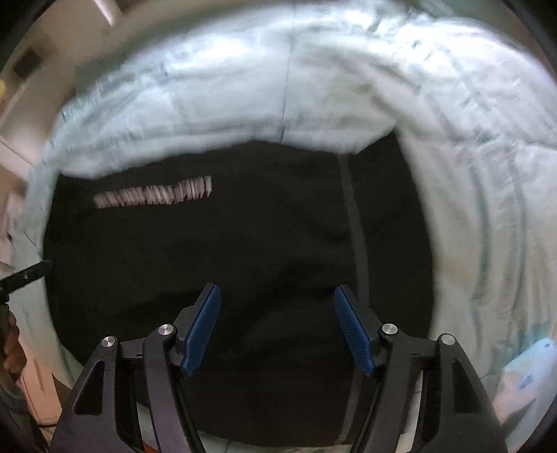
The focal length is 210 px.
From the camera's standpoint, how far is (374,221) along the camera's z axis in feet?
0.54

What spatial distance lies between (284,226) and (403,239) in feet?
0.32

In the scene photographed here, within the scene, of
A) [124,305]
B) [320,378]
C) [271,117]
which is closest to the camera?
[320,378]

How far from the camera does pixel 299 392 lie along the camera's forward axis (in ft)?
0.43

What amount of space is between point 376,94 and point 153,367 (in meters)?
0.41

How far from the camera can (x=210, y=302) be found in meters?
0.10

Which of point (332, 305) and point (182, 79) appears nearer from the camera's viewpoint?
point (332, 305)

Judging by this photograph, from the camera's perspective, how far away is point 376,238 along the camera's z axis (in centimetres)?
16.0

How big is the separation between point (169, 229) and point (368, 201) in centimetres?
17.8

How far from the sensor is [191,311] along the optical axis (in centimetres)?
9.1

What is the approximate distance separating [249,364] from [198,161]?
0.19m

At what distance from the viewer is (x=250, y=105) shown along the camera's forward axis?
0.31 m

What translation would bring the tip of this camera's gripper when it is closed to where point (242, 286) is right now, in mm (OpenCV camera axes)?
(-27, 5, 30)

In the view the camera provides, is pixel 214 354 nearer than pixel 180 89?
Yes

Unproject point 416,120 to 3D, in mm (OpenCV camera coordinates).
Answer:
(217, -174, 246)

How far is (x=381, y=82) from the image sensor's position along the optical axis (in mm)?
275

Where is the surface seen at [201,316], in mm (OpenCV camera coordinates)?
(-34, 38, 89)

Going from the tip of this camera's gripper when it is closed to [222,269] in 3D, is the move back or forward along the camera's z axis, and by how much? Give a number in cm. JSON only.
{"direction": "forward", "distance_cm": 3.5}

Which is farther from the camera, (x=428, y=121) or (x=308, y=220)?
(x=428, y=121)

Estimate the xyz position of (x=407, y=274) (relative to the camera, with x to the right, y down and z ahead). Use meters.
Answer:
(0.104, 0.033, 0.145)

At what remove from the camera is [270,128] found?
0.967ft

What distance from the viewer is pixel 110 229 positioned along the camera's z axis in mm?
190

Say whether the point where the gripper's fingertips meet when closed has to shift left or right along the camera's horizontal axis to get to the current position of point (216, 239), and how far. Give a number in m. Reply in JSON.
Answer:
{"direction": "left", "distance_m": 0.050}

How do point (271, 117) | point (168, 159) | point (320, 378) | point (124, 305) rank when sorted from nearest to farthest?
point (320, 378) < point (124, 305) < point (168, 159) < point (271, 117)

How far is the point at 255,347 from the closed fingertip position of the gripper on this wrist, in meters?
0.06

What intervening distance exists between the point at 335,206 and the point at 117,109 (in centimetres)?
63.2

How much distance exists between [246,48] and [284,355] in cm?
58.3
